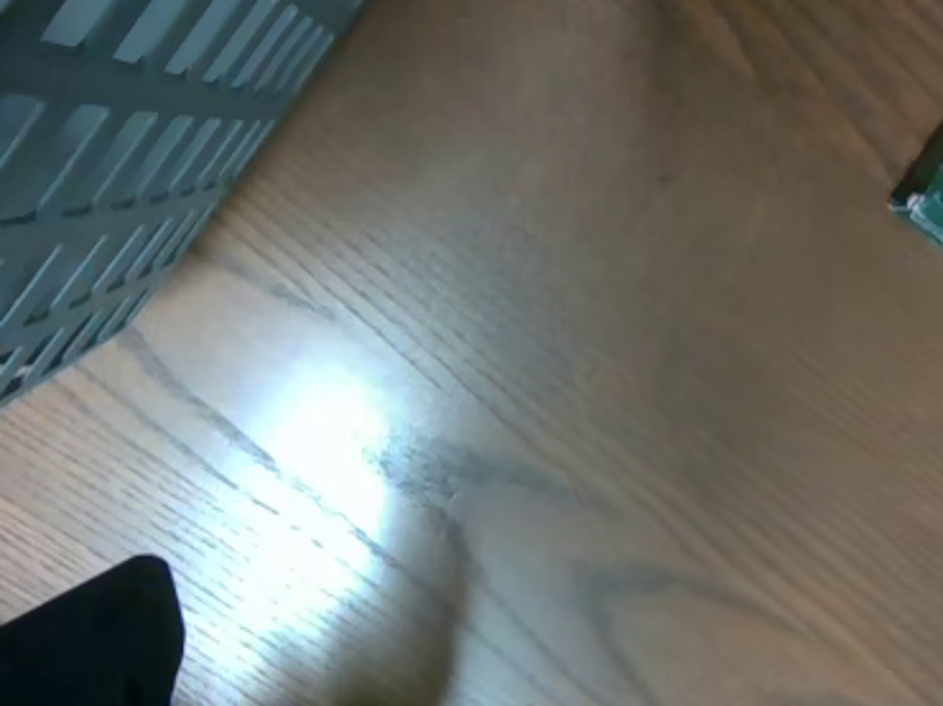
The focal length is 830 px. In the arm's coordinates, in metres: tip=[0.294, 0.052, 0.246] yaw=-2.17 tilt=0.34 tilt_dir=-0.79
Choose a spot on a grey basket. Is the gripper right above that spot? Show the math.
Grey basket: at (36, 59)
Where the gripper would land: (528, 320)
Offset right in the image: about -0.083 m
Offset up in the image: about 0.070 m
Image right, in the arm's axes = (cos(yaw), sin(yaw)) = (cos(-2.17), sin(-2.17)) = (-0.564, -0.826)
Image up, in the arm's axes = (-sin(yaw), cos(yaw)) = (0.826, -0.564)
Move = offset right * image right + offset up * image up = -0.083 * (-0.564, -0.826) + 0.070 * (0.826, -0.564) = (0.105, 0.029) m
New position = tip + move = (0.294, 0.052) + (0.105, 0.029) = (0.399, 0.081) m
Length of the move = sqrt(0.105^2 + 0.029^2) = 0.109 m
Lined up (within 0.02 m)? 0.109 >= 0.02, so no
